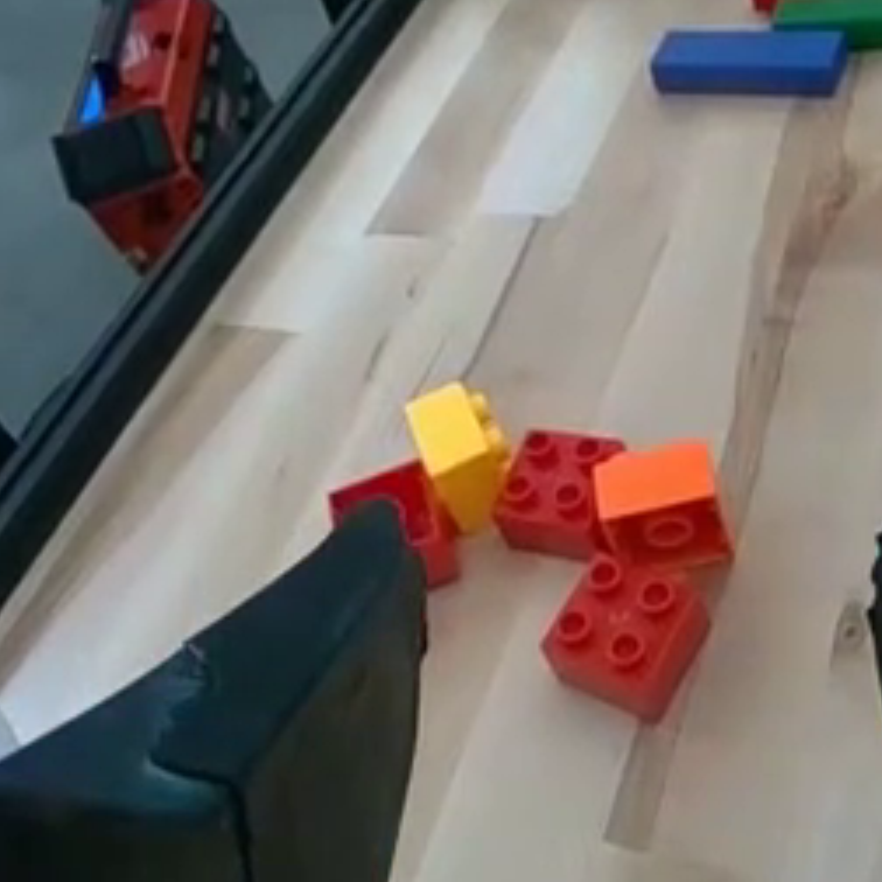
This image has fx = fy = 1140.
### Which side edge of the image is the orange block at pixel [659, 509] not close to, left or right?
left

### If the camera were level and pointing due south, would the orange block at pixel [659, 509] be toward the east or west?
west

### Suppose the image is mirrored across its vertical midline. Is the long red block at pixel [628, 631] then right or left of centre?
left

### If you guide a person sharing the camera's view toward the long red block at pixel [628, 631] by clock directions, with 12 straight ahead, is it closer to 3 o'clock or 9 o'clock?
3 o'clock

